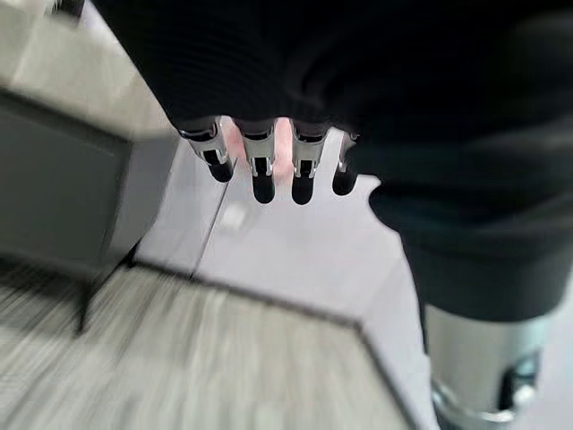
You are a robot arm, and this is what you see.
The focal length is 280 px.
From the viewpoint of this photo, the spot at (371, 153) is 0.068 m away.
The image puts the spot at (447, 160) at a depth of 0.056 m.
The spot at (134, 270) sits 0.903 m from the camera.
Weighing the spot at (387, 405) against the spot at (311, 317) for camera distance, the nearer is the spot at (387, 405).
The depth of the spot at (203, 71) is 0.070 m.
